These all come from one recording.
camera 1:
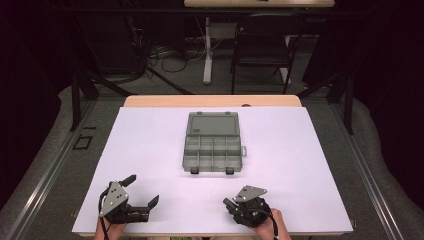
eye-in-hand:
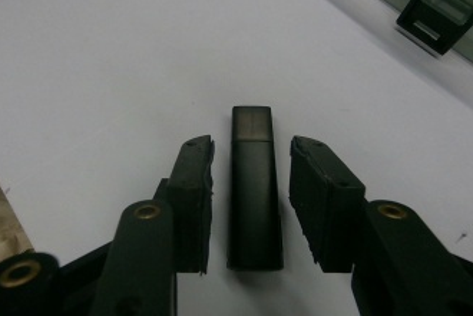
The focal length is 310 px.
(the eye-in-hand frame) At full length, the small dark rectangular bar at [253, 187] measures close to 0.060m.
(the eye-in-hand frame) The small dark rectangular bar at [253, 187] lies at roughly 0.109m from the camera.
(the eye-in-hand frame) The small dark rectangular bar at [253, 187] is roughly 0.016m across.
